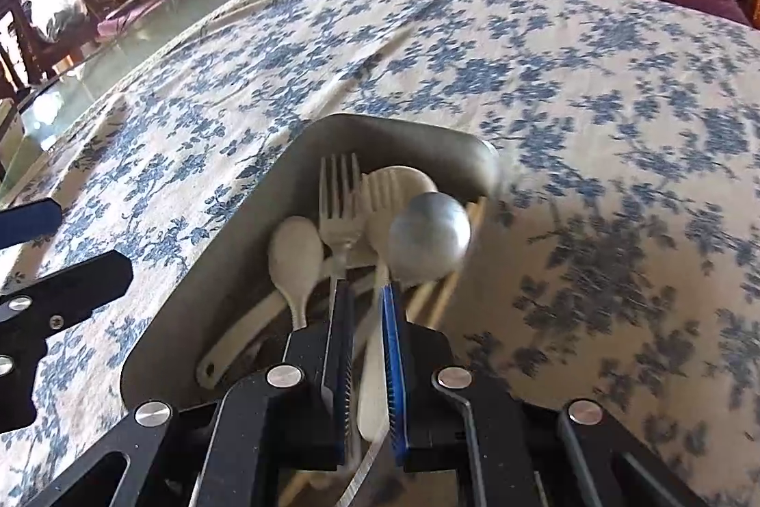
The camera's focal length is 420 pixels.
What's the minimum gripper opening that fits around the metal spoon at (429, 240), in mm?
45 mm
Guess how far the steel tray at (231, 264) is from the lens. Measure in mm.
219 mm
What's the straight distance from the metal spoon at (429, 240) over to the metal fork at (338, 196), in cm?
6.7 cm
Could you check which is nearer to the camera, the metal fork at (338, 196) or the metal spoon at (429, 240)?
the metal spoon
